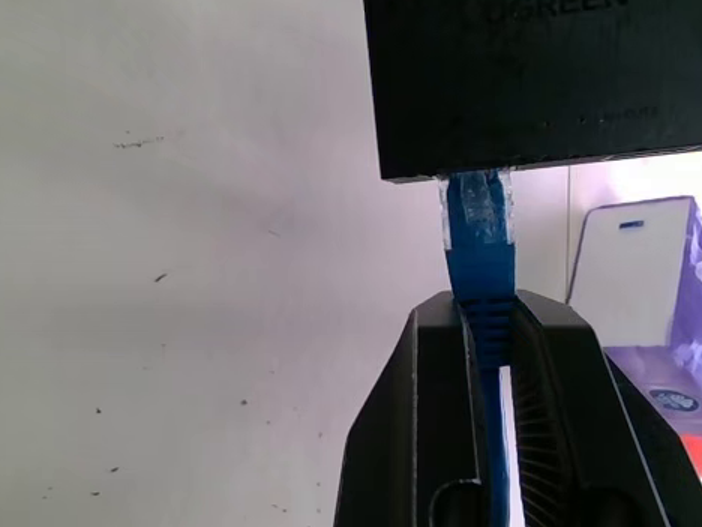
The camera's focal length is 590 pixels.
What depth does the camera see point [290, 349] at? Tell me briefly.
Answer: That's 6.9 inches.
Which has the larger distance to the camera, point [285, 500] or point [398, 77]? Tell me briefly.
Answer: My answer is point [285, 500].
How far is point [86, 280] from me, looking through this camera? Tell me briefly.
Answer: 5.5 inches from the camera.
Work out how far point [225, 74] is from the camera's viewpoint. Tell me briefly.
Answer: Looks like 6.8 inches.
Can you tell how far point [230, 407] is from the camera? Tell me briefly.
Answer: It's 6.3 inches away.
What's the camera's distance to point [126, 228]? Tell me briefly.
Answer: Around 5.8 inches.
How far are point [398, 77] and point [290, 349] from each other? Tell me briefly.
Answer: ~4.5 inches
